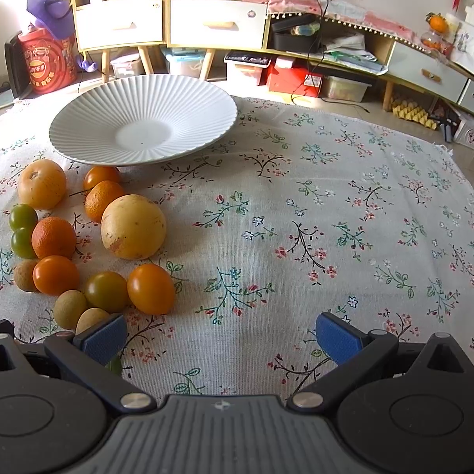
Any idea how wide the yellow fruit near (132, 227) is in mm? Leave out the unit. 49
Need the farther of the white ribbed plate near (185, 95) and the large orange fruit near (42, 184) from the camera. white ribbed plate
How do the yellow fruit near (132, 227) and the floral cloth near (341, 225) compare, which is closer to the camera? yellow fruit
